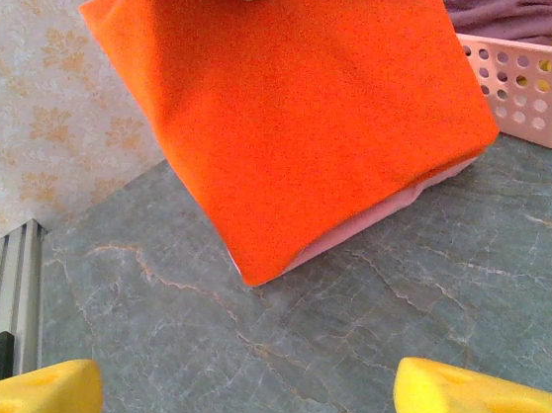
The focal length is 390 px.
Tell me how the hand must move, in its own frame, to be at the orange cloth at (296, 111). right: 29 mm, up: 37 mm and forward: 166 mm
